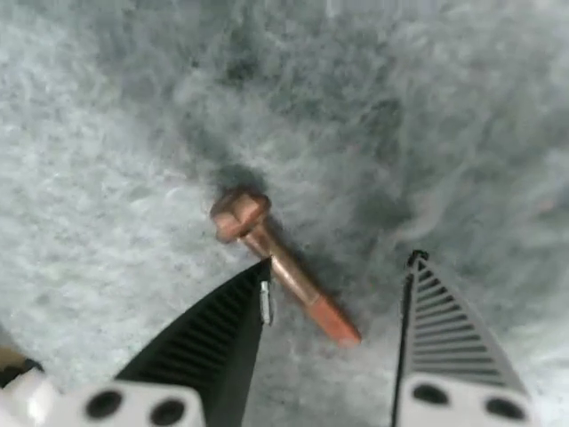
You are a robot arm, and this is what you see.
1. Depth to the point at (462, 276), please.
The camera is 5.1in from the point at (462, 276).
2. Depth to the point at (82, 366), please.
The camera is 7.2in from the point at (82, 366).
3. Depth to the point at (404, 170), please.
The camera is 4.6in from the point at (404, 170).
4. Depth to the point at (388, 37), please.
The camera is 4.0in from the point at (388, 37).
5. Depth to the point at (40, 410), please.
The camera is 7.3in from the point at (40, 410).
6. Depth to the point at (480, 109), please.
The camera is 4.2in from the point at (480, 109).
